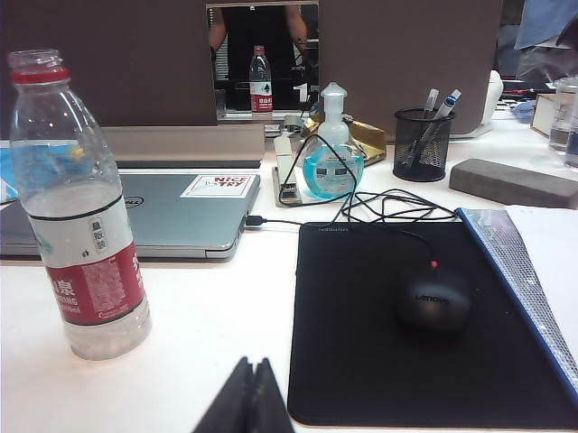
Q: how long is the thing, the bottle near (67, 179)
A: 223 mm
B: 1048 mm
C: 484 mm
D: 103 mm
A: A
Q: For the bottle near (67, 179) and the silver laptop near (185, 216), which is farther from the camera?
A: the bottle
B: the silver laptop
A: B
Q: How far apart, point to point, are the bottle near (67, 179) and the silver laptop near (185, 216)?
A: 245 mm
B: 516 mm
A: A
